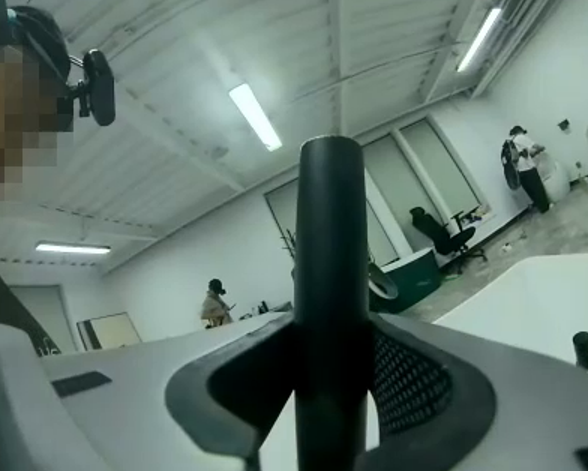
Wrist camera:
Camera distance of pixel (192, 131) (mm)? 2139 millimeters or so.
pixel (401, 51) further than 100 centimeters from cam yes
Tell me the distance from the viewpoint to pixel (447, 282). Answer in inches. 97.9 inches or so.
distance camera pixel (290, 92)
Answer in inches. Around 84.0 inches.
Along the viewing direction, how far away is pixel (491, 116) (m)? That's 2.792 meters.
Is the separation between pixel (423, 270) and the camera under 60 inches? no
